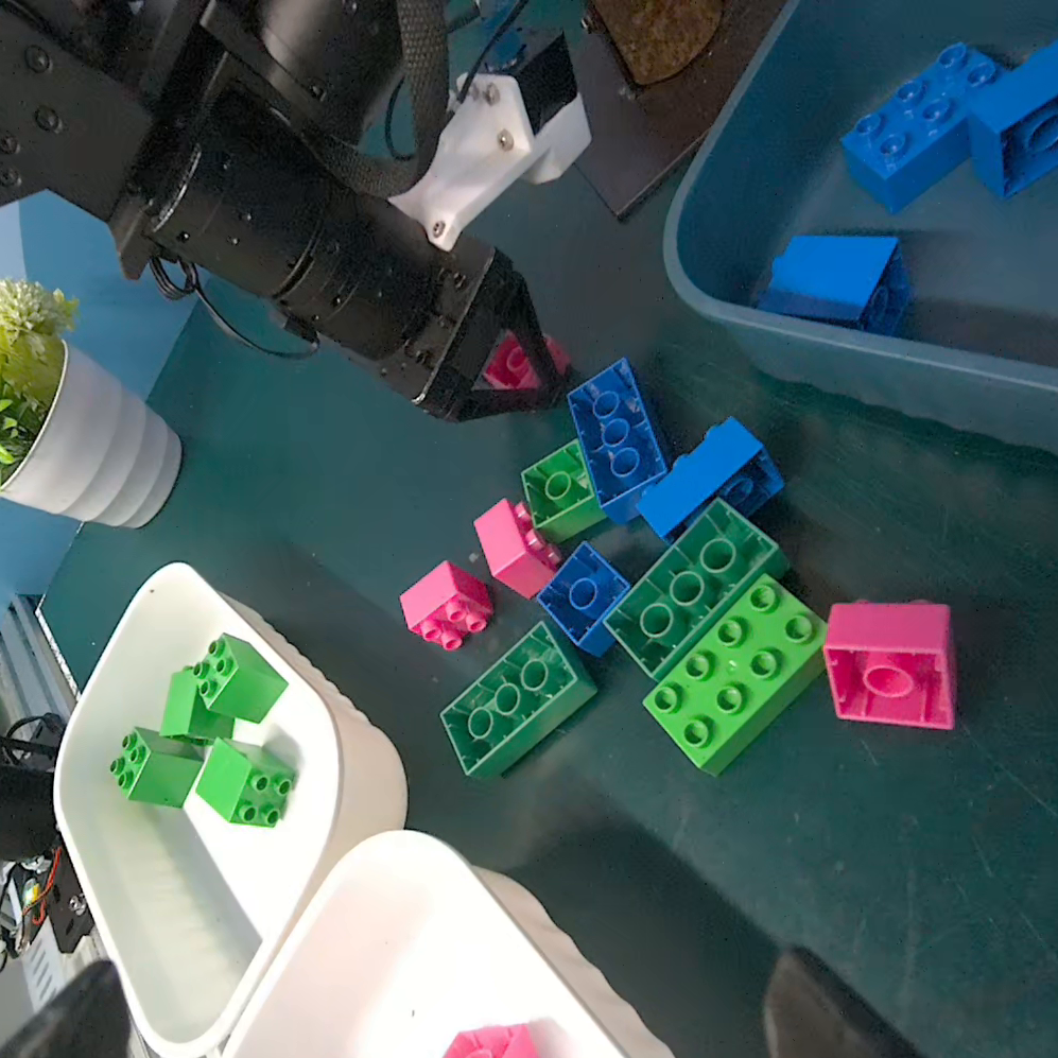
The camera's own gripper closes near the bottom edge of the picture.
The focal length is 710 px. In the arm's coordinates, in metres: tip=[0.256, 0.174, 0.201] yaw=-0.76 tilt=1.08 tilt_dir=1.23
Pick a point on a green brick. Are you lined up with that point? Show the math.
Green brick: at (536, 682)
Going straight down, the gripper lands at: (783, 977)
Error right in the image: about -0.074 m
Error up in the image: about 0.107 m
Image right, in the arm's axes = (cos(yaw), sin(yaw)) = (cos(-0.76), sin(-0.76)) = (0.725, -0.689)
Image up, in the arm's axes = (-sin(yaw), cos(yaw)) = (0.689, 0.725)
Move = error right * image right + error up * image up = -0.074 * (0.725, -0.689) + 0.107 * (0.689, 0.725) = (0.020, 0.129) m
Target = tip + move = (0.256, 0.174) + (0.020, 0.129) = (0.276, 0.303) m
Length of the move = sqrt(0.020^2 + 0.129^2) = 0.131 m
Lined up (within 0.02 m)? 0.131 >= 0.02, so no
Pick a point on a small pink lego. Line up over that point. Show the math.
Small pink lego: at (889, 656)
Going straight down, the gripper lands at: (783, 977)
Error right in the image: about 0.055 m
Error up in the image: about 0.083 m
Image right, in the arm's axes = (cos(yaw), sin(yaw)) = (cos(-0.76), sin(-0.76)) = (0.725, -0.689)
Image up, in the arm's axes = (-sin(yaw), cos(yaw)) = (0.689, 0.725)
Move = error right * image right + error up * image up = 0.055 * (0.725, -0.689) + 0.083 * (0.689, 0.725) = (0.097, 0.022) m
Target = tip + move = (0.256, 0.174) + (0.097, 0.022) = (0.353, 0.196) m
Length of the move = sqrt(0.097^2 + 0.022^2) = 0.099 m
Lined up already (within 0.02 m)? 0.099 >= 0.02, so no
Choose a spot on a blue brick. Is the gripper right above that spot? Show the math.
Blue brick: at (911, 139)
Going straight down, the gripper lands at: (783, 977)
Error right in the image: about 0.111 m
Error up in the image: about 0.267 m
Image right, in the arm's axes = (cos(yaw), sin(yaw)) = (cos(-0.76), sin(-0.76)) = (0.725, -0.689)
Image up, in the arm's axes = (-sin(yaw), cos(yaw)) = (0.689, 0.725)
Move = error right * image right + error up * image up = 0.111 * (0.725, -0.689) + 0.267 * (0.689, 0.725) = (0.264, 0.117) m
Target = tip + move = (0.256, 0.174) + (0.264, 0.117) = (0.520, 0.291) m
Length of the move = sqrt(0.264^2 + 0.117^2) = 0.289 m
Lined up (within 0.02 m)? 0.289 >= 0.02, so no
